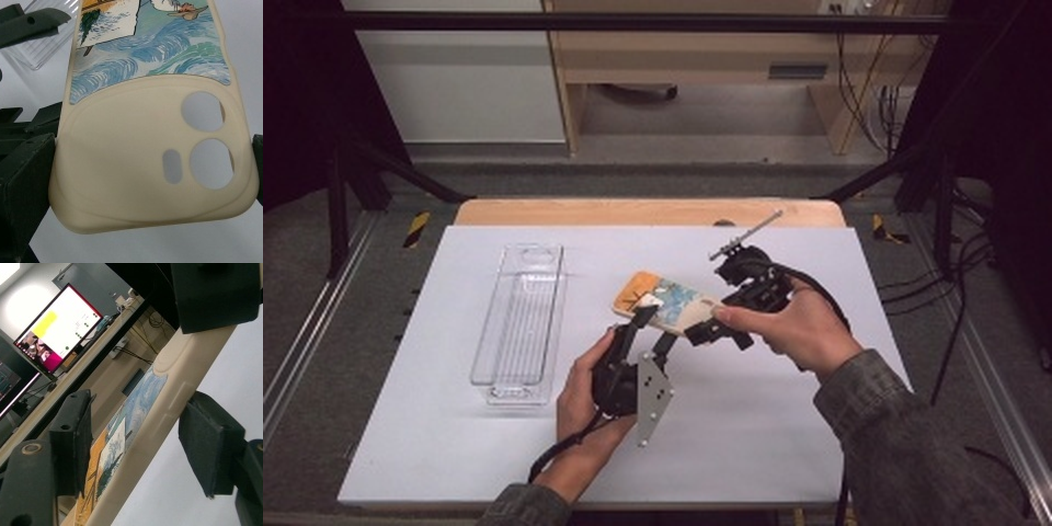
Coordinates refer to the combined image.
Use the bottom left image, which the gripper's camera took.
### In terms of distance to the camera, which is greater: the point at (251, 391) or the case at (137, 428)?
The more distant is the point at (251, 391).

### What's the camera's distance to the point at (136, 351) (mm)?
1613 mm or so.

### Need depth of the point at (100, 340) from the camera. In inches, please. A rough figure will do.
It's roughly 60 in from the lens.

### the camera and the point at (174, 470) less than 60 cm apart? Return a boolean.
true

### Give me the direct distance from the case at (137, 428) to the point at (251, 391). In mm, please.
Best guess: 261 mm.

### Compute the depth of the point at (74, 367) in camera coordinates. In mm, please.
Depth: 1518 mm.

